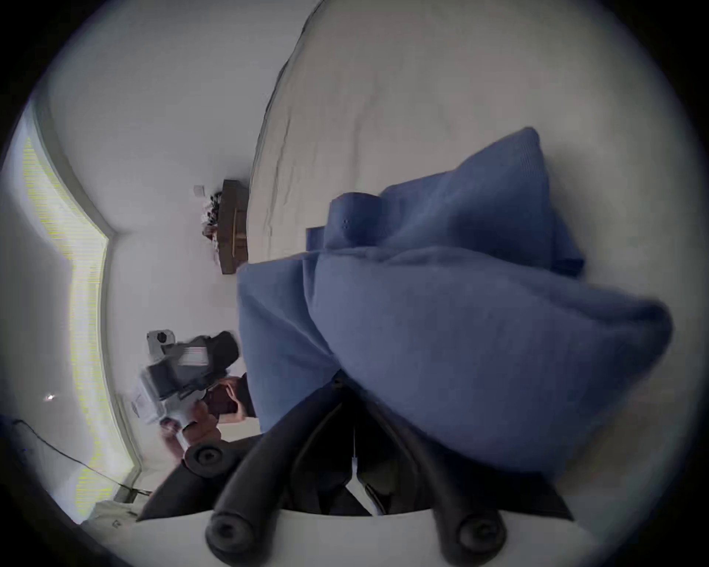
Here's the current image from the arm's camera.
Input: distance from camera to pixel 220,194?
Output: 160 centimetres
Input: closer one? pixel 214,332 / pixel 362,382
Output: pixel 362,382
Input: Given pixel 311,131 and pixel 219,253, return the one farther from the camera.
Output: pixel 219,253
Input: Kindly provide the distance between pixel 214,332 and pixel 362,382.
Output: 246 centimetres
